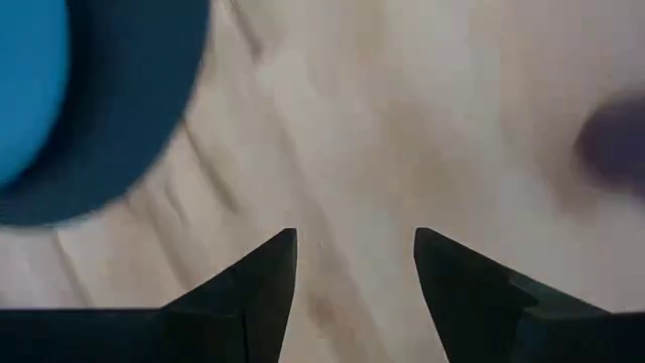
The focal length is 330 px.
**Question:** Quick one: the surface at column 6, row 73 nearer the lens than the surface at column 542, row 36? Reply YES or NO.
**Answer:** NO

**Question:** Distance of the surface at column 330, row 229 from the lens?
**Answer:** approx. 9.1 inches

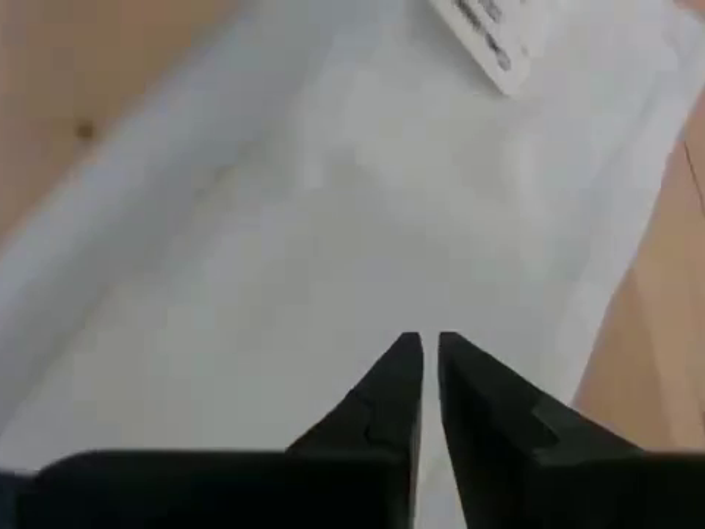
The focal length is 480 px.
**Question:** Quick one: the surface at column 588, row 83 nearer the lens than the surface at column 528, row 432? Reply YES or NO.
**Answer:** NO

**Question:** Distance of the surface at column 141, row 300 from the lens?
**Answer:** approx. 6.0 inches

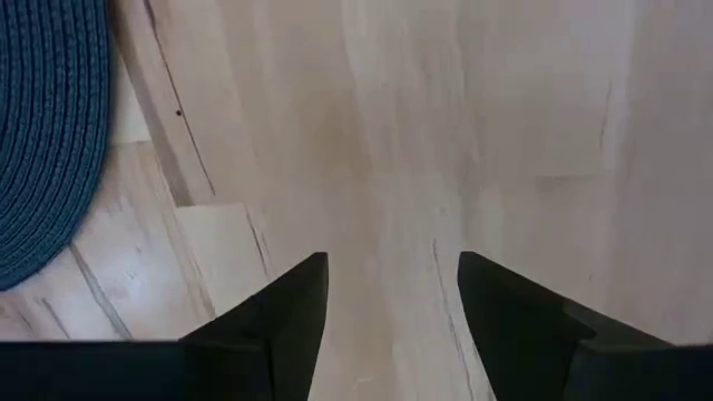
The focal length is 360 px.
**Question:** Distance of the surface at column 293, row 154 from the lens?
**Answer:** approx. 5.6 inches

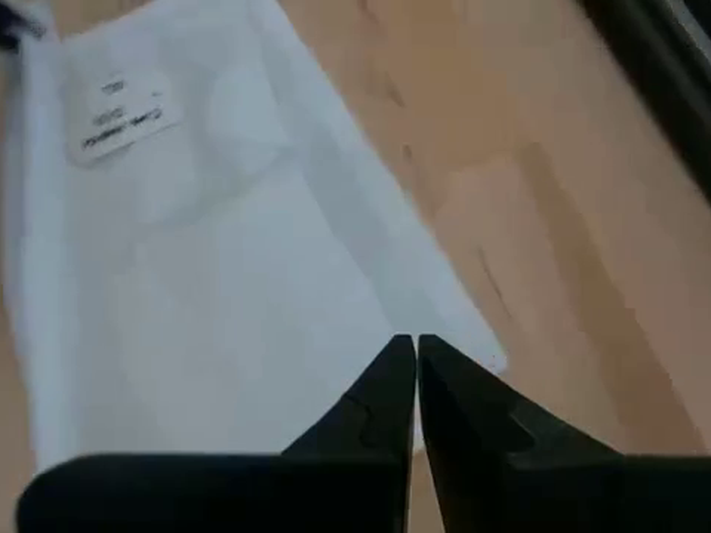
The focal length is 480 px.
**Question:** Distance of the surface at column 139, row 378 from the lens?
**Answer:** approx. 7.3 inches

